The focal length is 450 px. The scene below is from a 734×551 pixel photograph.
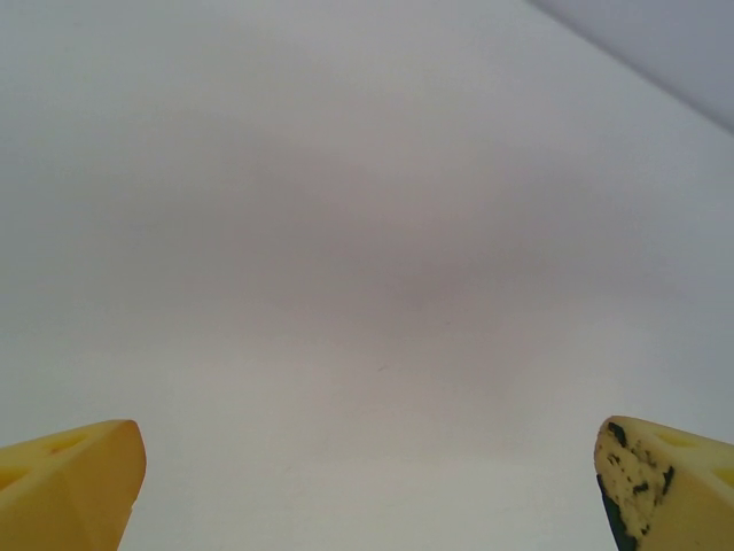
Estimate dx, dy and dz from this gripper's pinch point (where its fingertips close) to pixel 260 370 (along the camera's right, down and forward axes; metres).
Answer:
(-0.050, 0.010, 0.117)

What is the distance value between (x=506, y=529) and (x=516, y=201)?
0.727 feet

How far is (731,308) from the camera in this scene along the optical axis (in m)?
0.474

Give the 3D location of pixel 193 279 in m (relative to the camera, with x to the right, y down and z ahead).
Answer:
(-0.078, 0.002, 0.206)

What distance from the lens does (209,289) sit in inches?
8.20

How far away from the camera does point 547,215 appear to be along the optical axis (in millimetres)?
356

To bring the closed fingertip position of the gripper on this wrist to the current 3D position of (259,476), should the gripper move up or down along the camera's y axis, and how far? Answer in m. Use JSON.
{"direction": "down", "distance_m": 0.054}

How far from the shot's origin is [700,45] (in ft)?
1.617

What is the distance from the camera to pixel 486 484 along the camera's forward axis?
0.255m

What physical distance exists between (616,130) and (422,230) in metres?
0.305

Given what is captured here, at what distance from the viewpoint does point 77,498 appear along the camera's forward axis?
7.8cm

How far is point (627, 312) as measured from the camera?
373 mm

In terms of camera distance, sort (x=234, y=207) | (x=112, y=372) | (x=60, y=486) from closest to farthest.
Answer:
(x=60, y=486), (x=112, y=372), (x=234, y=207)

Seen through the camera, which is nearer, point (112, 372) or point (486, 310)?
point (112, 372)

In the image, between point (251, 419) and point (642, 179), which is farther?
point (642, 179)

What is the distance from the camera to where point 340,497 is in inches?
8.31

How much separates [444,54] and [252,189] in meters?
0.209

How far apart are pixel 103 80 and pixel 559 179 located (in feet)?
1.094

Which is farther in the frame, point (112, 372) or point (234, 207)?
point (234, 207)

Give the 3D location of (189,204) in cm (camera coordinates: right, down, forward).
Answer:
(-8.3, -3.4, 21.5)

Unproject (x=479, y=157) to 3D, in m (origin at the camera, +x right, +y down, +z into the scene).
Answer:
(0.087, -0.087, 0.334)

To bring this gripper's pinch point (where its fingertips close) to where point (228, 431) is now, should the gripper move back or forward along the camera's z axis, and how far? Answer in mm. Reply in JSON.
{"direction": "forward", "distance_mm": 102}

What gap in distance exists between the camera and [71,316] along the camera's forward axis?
0.585 feet

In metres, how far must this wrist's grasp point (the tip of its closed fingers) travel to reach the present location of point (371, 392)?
0.145

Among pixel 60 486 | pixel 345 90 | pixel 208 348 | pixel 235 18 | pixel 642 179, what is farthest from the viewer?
pixel 642 179

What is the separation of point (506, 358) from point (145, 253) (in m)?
0.219

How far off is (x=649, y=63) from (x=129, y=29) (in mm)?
553
